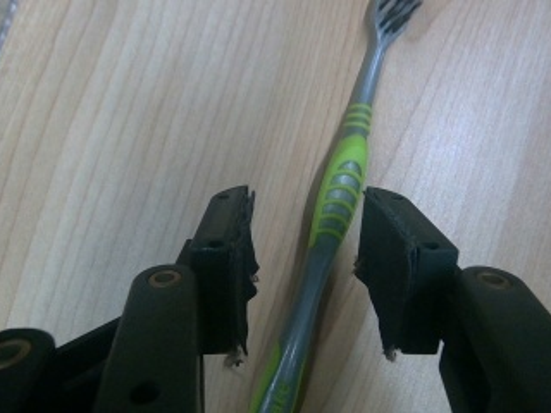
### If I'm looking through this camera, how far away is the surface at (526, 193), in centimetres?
12.4cm.

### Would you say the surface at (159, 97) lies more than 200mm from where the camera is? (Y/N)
N

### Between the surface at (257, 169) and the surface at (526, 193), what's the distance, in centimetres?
roughly 9.0cm

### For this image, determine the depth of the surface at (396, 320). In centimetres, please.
It's roughly 7.8cm from the lens.

